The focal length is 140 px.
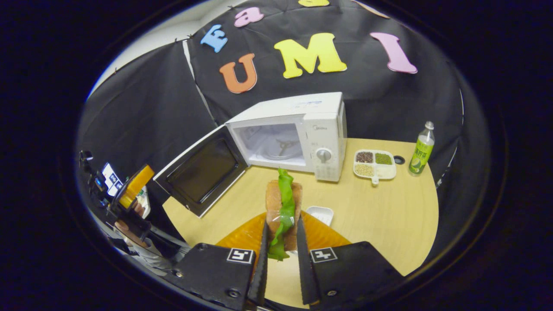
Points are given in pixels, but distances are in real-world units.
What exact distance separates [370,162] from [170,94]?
1.409m

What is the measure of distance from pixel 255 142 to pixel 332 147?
40.7 centimetres

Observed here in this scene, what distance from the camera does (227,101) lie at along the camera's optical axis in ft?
2.875

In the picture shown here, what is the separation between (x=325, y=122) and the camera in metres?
0.296

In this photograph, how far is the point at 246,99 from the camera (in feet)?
2.653

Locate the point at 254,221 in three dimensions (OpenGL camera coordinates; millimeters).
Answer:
(-23, -69, -119)

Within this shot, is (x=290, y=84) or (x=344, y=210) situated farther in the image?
(x=290, y=84)

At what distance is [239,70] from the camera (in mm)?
669

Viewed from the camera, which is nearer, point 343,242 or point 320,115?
point 343,242

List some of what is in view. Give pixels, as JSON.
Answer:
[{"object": "light wooden counter", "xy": [389, 215]}]

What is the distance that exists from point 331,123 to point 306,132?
7.4 cm

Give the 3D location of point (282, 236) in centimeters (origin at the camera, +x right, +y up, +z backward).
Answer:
(0.3, -7.8, -10.4)

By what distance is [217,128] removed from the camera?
0.509m

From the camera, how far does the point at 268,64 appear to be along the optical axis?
23.35 inches

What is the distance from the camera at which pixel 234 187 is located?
0.547m

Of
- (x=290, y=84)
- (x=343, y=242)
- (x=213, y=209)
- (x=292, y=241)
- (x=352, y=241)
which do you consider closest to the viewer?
(x=343, y=242)

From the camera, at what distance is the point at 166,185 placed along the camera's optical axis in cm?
33.2

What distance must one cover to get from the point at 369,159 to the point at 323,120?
292 millimetres
